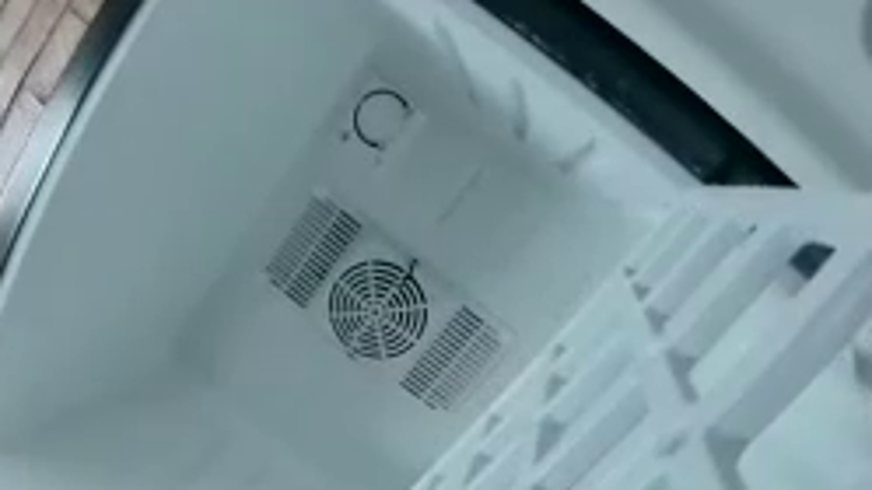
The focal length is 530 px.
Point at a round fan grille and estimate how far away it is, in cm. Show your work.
Pixel: (379, 313)
Opposite edges: (378, 260), (378, 358)
Apparent span = 358 - 260 = 98 px
Real span: about 8.1 cm
Depth = focal length * real span / apparent span = 530 * 8.1 / 98 = 43.8 cm
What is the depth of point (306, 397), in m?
0.436
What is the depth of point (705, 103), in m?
0.126
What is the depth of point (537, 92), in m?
0.210
